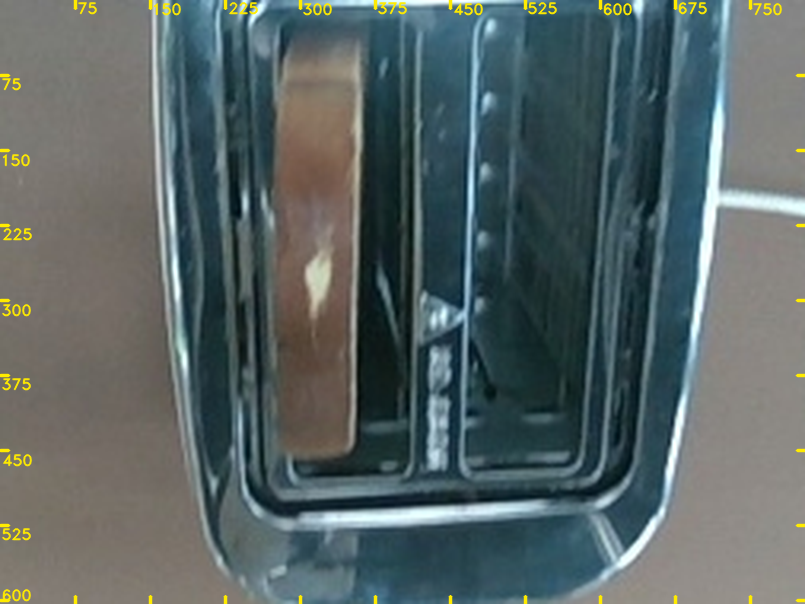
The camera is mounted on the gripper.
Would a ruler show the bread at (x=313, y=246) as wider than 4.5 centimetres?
No.

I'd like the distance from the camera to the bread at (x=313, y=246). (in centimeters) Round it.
34

